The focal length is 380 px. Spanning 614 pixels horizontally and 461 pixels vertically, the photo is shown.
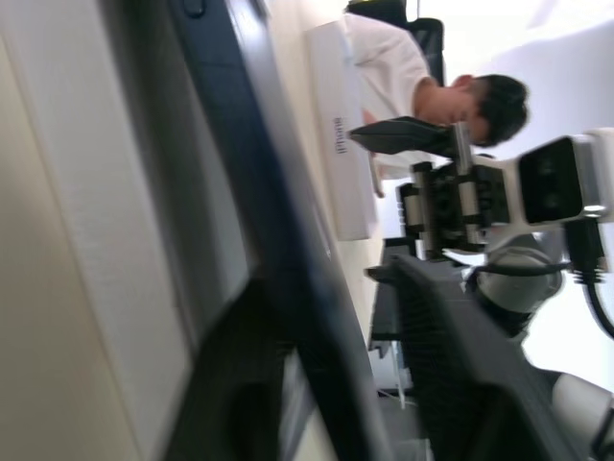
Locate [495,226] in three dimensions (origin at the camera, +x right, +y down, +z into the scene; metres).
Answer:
(0.107, -0.003, 0.215)

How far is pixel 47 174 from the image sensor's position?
9.4 centimetres

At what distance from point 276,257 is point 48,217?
6.5 cm

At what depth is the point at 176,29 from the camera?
0.06 meters

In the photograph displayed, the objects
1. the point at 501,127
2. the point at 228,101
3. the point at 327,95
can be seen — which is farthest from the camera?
the point at 501,127

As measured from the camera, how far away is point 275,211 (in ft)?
0.22

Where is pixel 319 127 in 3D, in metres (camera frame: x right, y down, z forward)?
(0.013, -0.110, 0.395)

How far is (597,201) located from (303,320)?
0.592ft

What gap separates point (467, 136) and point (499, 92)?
0.85 m

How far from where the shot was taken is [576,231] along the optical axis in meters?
0.19

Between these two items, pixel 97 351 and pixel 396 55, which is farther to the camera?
pixel 396 55

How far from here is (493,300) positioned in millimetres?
344

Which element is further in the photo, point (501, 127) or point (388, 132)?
point (501, 127)

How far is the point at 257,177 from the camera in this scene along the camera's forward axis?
67 millimetres

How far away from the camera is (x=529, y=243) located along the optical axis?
0.30m

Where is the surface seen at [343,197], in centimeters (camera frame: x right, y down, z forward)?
(3.9, -3.8, 41.1)

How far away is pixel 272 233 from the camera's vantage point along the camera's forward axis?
0.224ft

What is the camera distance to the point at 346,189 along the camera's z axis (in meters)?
0.41

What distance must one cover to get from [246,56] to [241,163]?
0.02 meters

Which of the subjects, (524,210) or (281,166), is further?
(524,210)

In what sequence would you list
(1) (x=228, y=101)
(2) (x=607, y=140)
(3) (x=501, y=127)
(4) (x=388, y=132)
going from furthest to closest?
(3) (x=501, y=127)
(4) (x=388, y=132)
(2) (x=607, y=140)
(1) (x=228, y=101)
